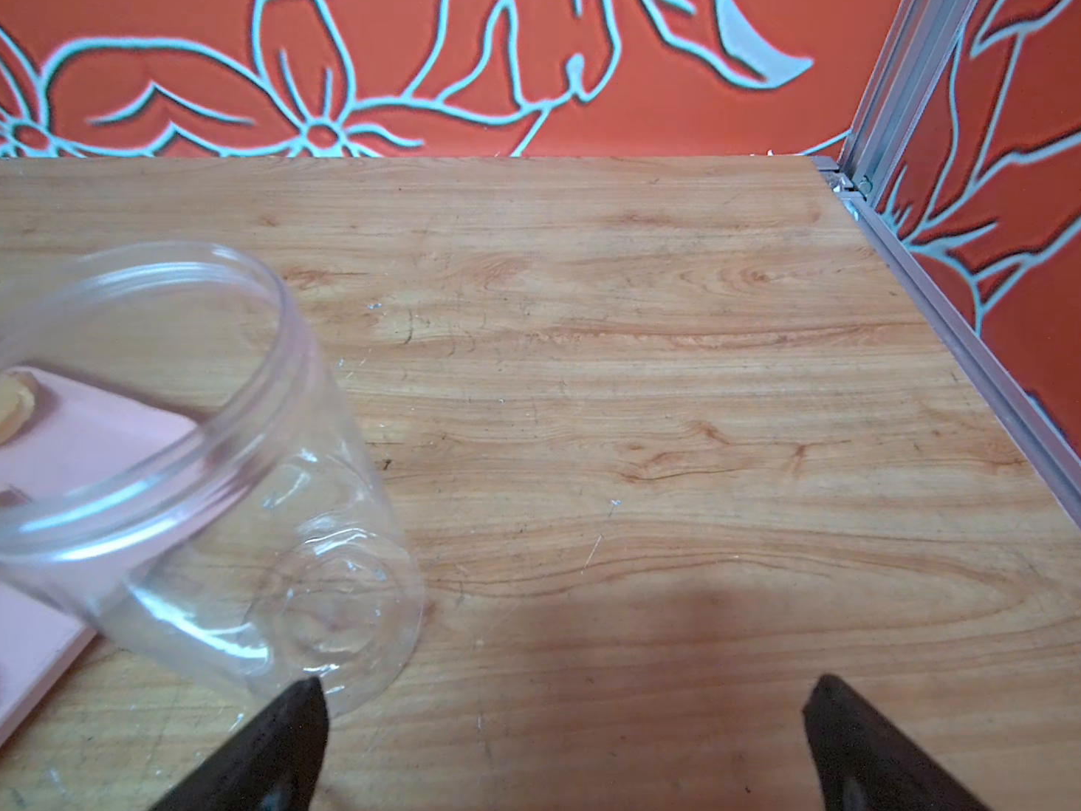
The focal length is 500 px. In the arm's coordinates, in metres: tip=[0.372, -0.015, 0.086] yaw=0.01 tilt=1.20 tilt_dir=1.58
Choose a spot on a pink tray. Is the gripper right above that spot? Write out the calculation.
Pink tray: pixel (9, 644)
Where the gripper would land: (570, 777)
Offset right in the picture ≈ -0.187 m
Offset up in the picture ≈ 0.032 m
Picture right, in the arm's axes = (cos(yaw), sin(yaw)) = (cos(0.01), sin(0.01)) = (1.000, 0.010)
Picture up, in the arm's axes = (-sin(yaw), cos(yaw)) = (-0.010, 1.000)
Move = offset right × picture right + offset up × picture up = -0.187 × (1.000, 0.010) + 0.032 × (-0.010, 1.000) = (-0.187, 0.030) m
Target = tip + move = (0.372, -0.015) + (-0.187, 0.030) = (0.185, 0.015) m
Distance to move = √((-0.187)² + 0.030²) = 0.189 m
Lined up (within 0.02 m)? 0.189 ≥ 0.02, so no
